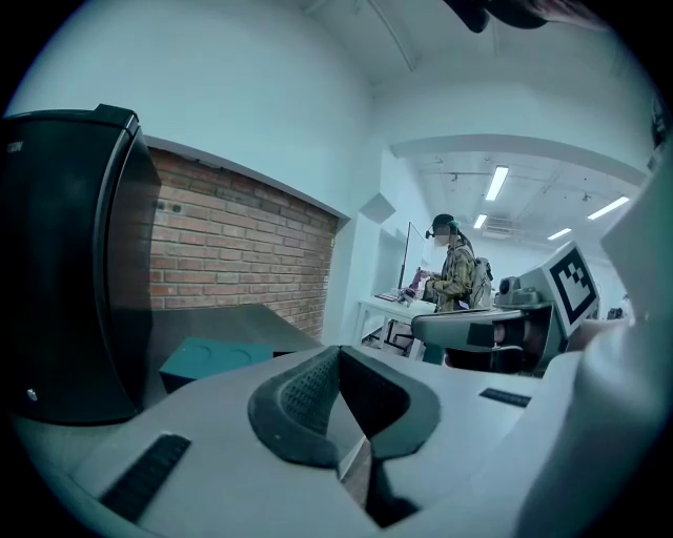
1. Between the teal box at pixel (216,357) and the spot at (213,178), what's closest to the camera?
teal box at pixel (216,357)
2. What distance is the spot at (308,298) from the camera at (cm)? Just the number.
117.5
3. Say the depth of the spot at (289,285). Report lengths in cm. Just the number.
102.5
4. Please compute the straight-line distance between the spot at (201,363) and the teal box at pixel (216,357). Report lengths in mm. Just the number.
37
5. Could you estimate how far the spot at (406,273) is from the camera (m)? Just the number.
2.046
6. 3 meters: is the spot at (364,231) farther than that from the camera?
Nope
